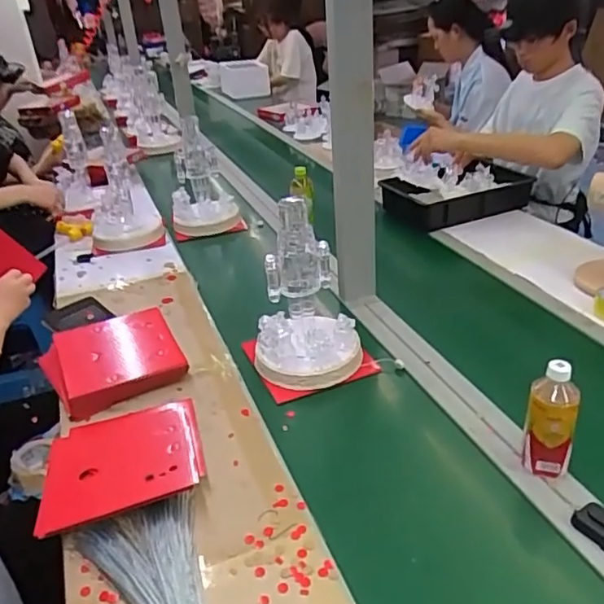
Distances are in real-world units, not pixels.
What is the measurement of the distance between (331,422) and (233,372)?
229 mm

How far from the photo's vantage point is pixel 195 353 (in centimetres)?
120.6

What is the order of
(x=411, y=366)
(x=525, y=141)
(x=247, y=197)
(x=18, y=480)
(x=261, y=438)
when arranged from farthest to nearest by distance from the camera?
(x=247, y=197)
(x=525, y=141)
(x=18, y=480)
(x=411, y=366)
(x=261, y=438)

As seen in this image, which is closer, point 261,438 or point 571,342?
point 261,438

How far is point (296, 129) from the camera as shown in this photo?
2777 millimetres

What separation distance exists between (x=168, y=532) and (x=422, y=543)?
1.316ft

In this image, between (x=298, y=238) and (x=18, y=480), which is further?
(x=18, y=480)

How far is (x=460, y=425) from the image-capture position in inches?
39.46

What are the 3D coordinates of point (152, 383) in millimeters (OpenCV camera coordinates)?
(-290, 159, 1148)

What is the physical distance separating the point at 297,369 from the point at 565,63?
1.215 m

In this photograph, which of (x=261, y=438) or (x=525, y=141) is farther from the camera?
(x=525, y=141)

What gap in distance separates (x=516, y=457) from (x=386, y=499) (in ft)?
0.746

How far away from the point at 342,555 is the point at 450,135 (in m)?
1.115

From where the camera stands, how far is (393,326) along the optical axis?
124.3 cm

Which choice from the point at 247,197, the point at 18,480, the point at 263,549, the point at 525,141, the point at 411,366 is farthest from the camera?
the point at 247,197

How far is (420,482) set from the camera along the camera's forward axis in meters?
0.995

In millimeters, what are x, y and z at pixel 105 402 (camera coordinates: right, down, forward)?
(-372, 190, 1119)

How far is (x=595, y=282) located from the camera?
1369 millimetres

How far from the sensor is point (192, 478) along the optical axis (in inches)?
34.92

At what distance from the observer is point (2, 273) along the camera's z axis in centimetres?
123.2

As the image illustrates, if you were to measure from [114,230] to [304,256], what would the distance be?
94.3 centimetres

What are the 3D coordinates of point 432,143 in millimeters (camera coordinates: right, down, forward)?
(355, -430, 1608)

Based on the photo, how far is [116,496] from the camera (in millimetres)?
860
